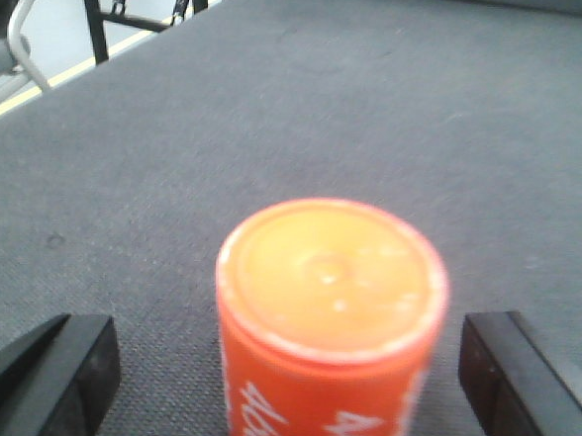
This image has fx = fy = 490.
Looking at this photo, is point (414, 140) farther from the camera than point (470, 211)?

yes

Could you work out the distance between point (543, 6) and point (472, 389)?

about 511 mm

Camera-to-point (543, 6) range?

about 492 mm

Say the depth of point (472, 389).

about 100 mm

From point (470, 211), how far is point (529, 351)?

about 149 mm

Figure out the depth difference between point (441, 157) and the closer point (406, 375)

about 170 mm

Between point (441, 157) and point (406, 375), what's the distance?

about 191 mm

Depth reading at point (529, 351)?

about 90 mm

